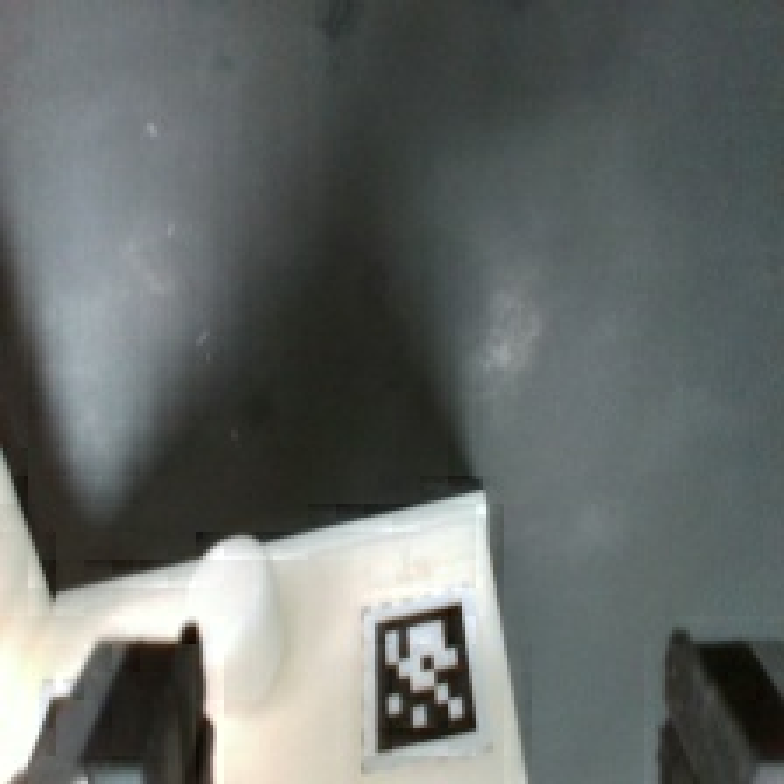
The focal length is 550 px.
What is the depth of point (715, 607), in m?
0.159
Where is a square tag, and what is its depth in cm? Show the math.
Location: (421, 694)
Endpoints: (365, 682), (474, 674)
Span in pixels = √((474 - 365)² + (682 - 674)²) = 109 px
Physical span ≈ 2.3 cm
Distance from the camera = focal length · physical span / span in pixels = 550 · 2.3 / 109 = 11.6 cm
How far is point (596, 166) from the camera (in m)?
0.120
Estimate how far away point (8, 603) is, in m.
0.131
